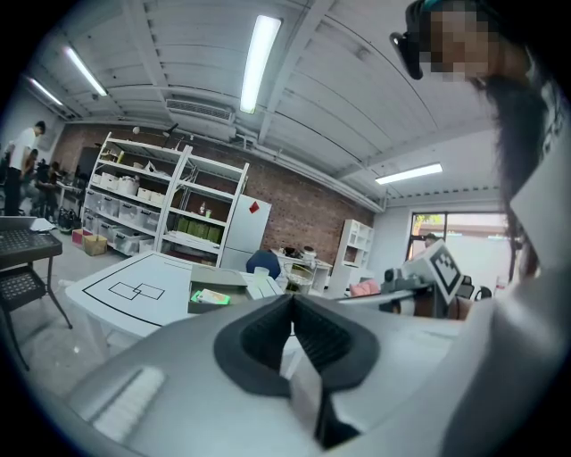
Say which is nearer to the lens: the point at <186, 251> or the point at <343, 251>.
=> the point at <186, 251>
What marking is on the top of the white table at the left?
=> Black outlined rectangles
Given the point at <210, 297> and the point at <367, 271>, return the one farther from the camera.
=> the point at <367, 271>
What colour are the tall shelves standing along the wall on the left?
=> The shelves are white.
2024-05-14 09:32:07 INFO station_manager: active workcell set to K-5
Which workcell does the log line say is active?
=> The log line says the active workcell is K-5.
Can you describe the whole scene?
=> This is a wide fisheye view of a workshop-like room with white shelving, tables and long ceiling lights. Dark gripper jaws are in the foreground, a person with a blurred face leans in at the upper right, and more people are at the far left.
